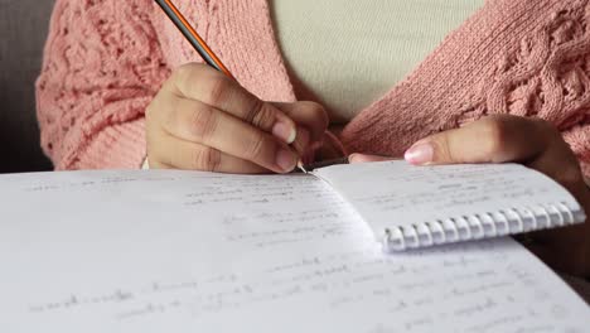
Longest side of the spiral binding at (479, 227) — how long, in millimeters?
Approx. 88 mm.
